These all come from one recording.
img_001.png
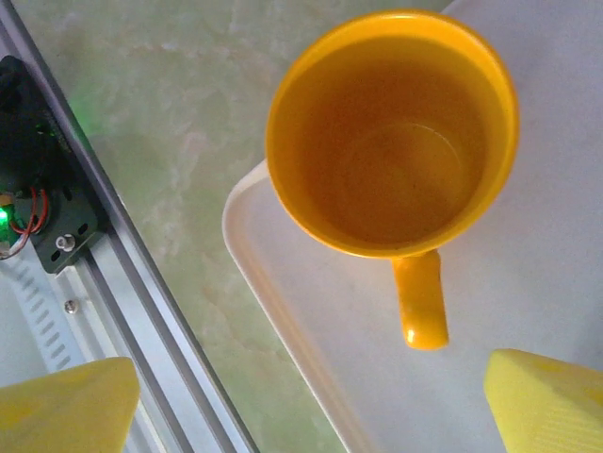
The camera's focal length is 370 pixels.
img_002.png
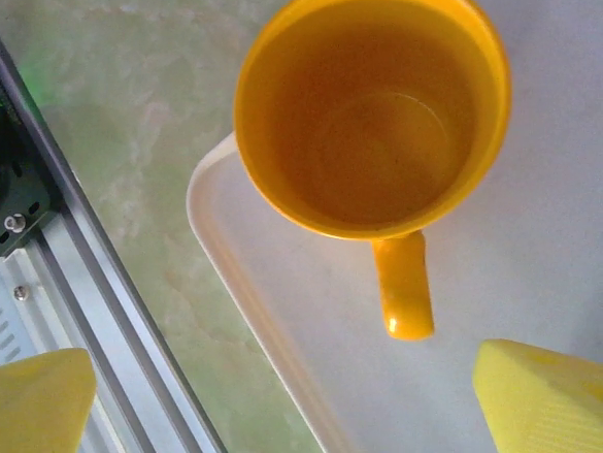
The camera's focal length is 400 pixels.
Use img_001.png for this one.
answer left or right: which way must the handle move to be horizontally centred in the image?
left
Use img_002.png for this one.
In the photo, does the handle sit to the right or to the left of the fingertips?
right
